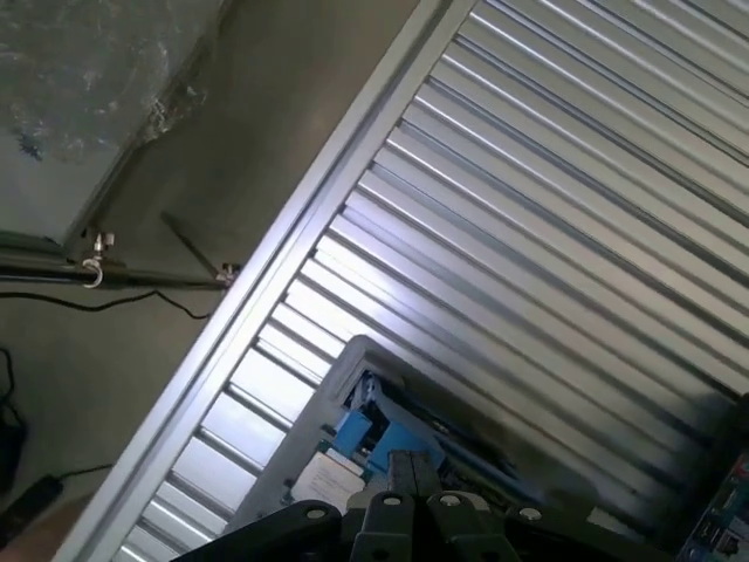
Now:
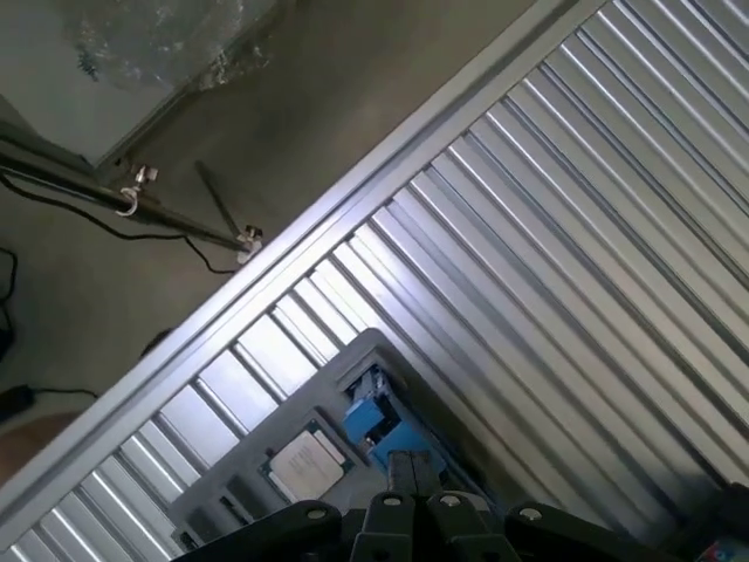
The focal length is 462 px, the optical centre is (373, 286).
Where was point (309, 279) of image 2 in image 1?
[284, 303]
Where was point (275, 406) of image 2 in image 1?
[283, 435]
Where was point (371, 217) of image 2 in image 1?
[329, 227]
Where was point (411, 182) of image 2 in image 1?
[359, 183]
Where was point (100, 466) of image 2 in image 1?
[127, 539]
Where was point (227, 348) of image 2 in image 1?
[222, 390]
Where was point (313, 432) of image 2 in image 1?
[325, 452]
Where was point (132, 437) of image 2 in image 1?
[152, 502]
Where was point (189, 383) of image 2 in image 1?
[193, 434]
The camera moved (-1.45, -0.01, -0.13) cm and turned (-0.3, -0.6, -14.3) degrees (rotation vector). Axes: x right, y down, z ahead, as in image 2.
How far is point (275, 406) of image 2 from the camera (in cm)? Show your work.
Same point in image 1: (283, 435)
Lens distortion: small
With the camera's turn undone = (283, 435) rotated by (0.3, 0.6, 14.3) degrees = (255, 406)
Disparity in x = 255 - 275 = -20 px
Pixels from centre = 255 - 373 = -118 px
Depth = (focal length * move right - pixels from centre * move ahead) / disparity = (462 * (-1.45) - (-118) * (-0.13)) / (-20) = (-669.9 - 15.34) / (-20) = -685.24 / (-20) = 34.3 cm
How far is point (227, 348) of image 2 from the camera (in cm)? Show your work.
Same point in image 1: (222, 390)
Lens distortion: small
With the camera's turn undone = (222, 390) rotated by (0.3, 0.6, 14.3) degrees = (207, 347)
Disparity in x = 207 - 227 = -20 px
Pixels from centre = 207 - 373 = -166 px
Depth = (focal length * move right - pixels from centre * move ahead) / disparity = (462 * (-1.45) - (-166) * (-0.13)) / (-20) = (-669.9 - 21.58) / (-20) = -691.48 / (-20) = 34.6 cm
